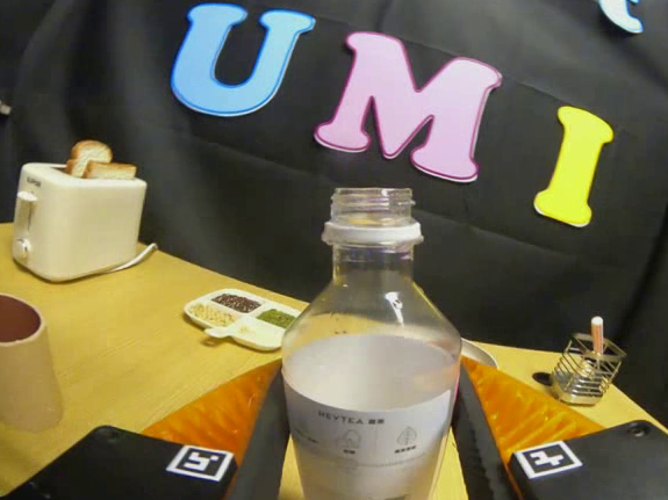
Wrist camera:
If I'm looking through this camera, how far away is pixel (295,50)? ~70.2 cm
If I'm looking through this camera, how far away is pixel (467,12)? ~64.9 cm
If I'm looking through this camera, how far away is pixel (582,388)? ~40.7 cm
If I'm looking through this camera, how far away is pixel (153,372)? ~32.8 cm
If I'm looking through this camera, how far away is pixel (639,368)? ~65.1 cm
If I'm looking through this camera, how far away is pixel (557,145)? ~67.9 cm
